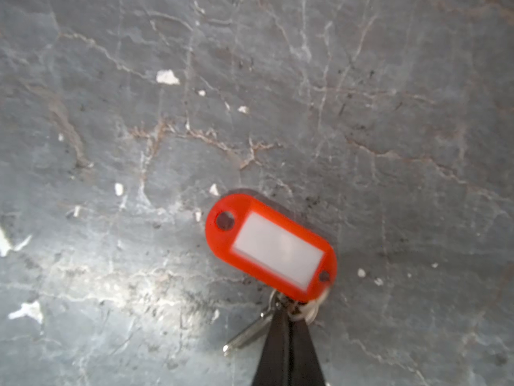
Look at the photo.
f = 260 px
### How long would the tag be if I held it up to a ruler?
Roughly 1.9 inches

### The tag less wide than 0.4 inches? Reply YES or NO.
NO

